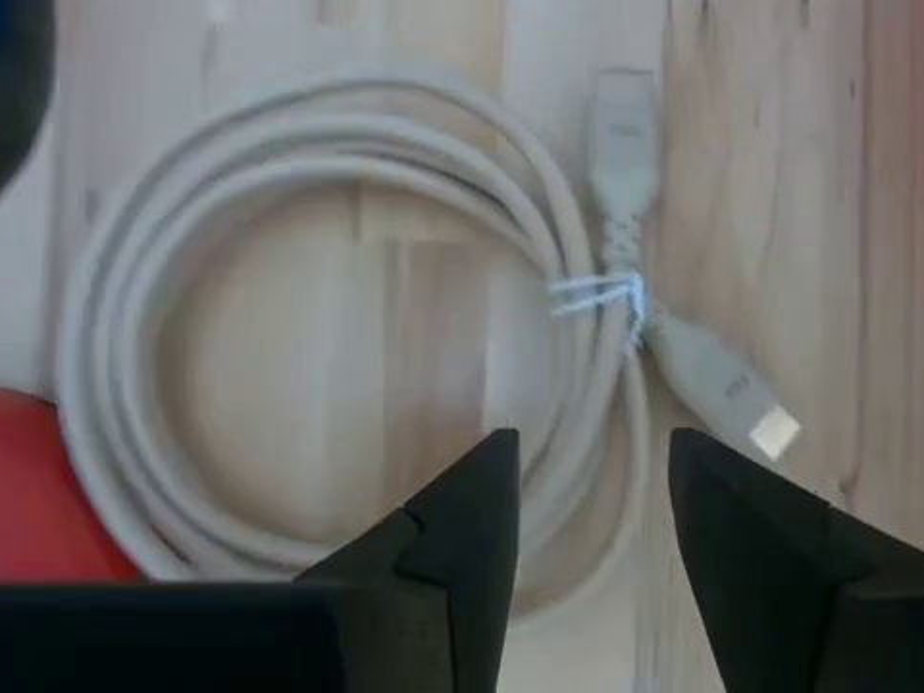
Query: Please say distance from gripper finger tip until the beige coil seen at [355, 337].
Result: 96 millimetres.
